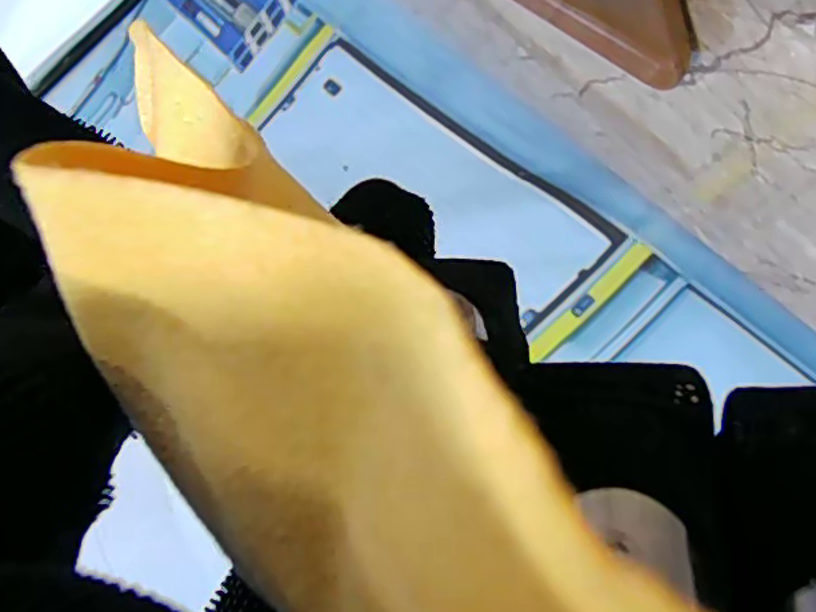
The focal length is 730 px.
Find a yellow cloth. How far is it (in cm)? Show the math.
Pixel: (331, 419)
Edge pixels: (271, 600), (498, 380)
Size in pixels = sqrt((498 - 271)^2 + (600 - 380)^2) = 316 px
Physical size: about 3.1 cm
Distance = focal length * physical size / size in pixels = 730 * 3.1 / 316 = 7.2 cm
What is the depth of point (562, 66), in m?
0.523
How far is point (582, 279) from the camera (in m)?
0.590
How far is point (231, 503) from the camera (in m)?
0.074
